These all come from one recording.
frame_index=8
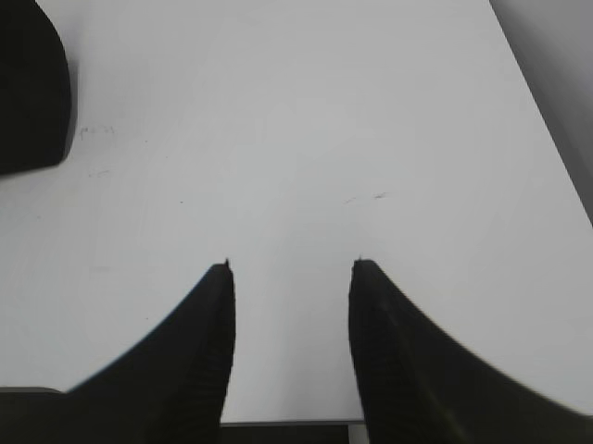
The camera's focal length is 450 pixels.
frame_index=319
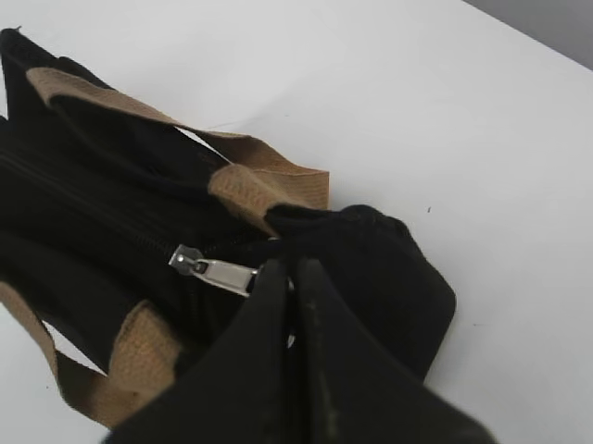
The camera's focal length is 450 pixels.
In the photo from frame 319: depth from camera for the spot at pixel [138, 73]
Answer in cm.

43.5cm

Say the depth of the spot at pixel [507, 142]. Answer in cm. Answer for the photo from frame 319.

31.5cm

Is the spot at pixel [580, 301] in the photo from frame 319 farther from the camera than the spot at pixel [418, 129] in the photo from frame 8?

No

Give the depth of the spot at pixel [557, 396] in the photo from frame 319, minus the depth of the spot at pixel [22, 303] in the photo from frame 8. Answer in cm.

-7.9cm

